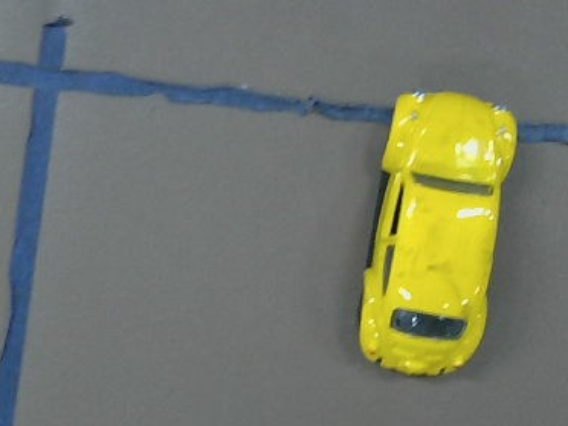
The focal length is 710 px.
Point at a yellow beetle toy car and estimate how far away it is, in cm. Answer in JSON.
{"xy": [452, 141], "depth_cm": 26.0}
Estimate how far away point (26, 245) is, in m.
0.285
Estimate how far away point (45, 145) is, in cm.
28.7
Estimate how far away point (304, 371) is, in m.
0.284
